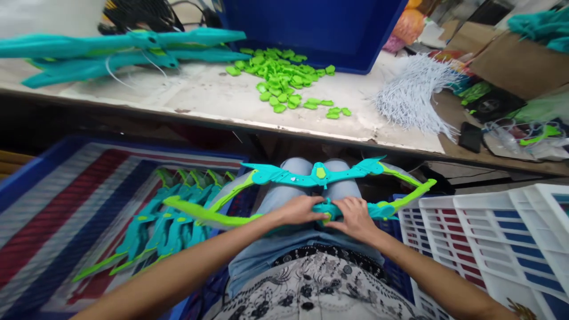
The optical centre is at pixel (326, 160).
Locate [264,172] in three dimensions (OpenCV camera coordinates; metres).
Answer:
(-0.164, 0.043, 0.375)

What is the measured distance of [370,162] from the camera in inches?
16.99

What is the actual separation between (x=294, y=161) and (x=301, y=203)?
192 mm

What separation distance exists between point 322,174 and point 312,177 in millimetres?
28

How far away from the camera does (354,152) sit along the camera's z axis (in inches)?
30.06

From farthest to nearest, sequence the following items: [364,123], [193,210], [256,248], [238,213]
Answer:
[238,213] > [364,123] > [256,248] > [193,210]

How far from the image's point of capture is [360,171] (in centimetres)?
41.6

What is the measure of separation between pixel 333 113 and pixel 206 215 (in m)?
0.444

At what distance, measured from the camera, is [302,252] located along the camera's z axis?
30.1 cm

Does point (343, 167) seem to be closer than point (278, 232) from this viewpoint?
No

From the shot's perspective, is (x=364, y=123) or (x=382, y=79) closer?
(x=364, y=123)

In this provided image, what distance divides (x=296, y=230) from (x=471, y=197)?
48.5 cm

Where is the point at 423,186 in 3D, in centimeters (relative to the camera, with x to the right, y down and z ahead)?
(28.3, 10.0, 41.0)

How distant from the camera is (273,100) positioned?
1.264ft

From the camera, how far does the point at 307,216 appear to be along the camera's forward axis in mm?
294

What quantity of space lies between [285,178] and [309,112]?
10.02 inches

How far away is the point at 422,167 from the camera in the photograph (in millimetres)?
963

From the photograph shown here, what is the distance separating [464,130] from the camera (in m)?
0.498

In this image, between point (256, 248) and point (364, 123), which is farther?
point (364, 123)

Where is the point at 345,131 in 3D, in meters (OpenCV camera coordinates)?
(0.056, -0.108, 0.396)

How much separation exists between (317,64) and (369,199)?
1375 mm

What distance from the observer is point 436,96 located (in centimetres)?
58.5

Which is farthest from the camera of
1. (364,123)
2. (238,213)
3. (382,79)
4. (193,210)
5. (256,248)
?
(238,213)
